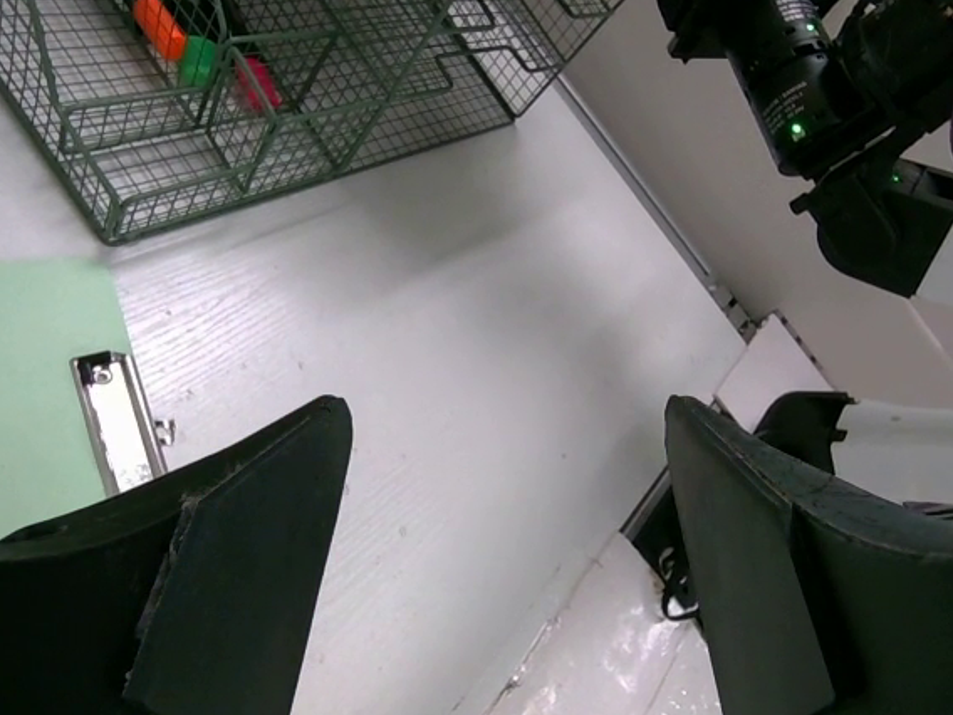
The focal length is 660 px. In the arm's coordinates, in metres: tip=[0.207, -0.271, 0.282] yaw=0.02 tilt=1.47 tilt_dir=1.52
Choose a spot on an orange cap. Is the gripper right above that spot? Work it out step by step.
Orange cap: at (151, 15)
Going straight down, the gripper lands at: (231, 599)
Error right in the picture ≈ -0.137 m
Error up in the picture ≈ 0.335 m
Picture right, in the arm's axes = (cos(yaw), sin(yaw)) = (cos(0.02), sin(0.02)) = (1.000, 0.020)
Picture up, in the arm's axes = (-sin(yaw), cos(yaw)) = (-0.020, 1.000)
Move = error right · picture right + error up · picture up = -0.137 · (1.000, 0.020) + 0.335 · (-0.020, 1.000) = (-0.144, 0.332) m
New position = tip + move = (0.207, -0.271) + (-0.144, 0.332) = (0.063, 0.061) m
Length of the move = √((-0.144)² + 0.332²) = 0.362 m
Lined up (within 0.02 m)? 0.362 ≥ 0.02, so no
